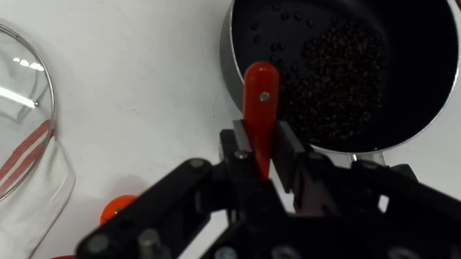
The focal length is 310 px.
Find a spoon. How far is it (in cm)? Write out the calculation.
Location: (260, 87)
Endpoints: (243, 118), (276, 120)
Size in pixels = sqrt((276 - 243)^2 + (120 - 118)^2) = 33 px
True size ≈ 1.8 cm
Distance = focal length * true size / size in pixels = 310 * 1.8 / 33 = 16.9 cm
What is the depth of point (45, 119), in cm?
37.0
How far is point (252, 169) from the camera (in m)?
0.119
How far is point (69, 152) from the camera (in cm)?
37.4
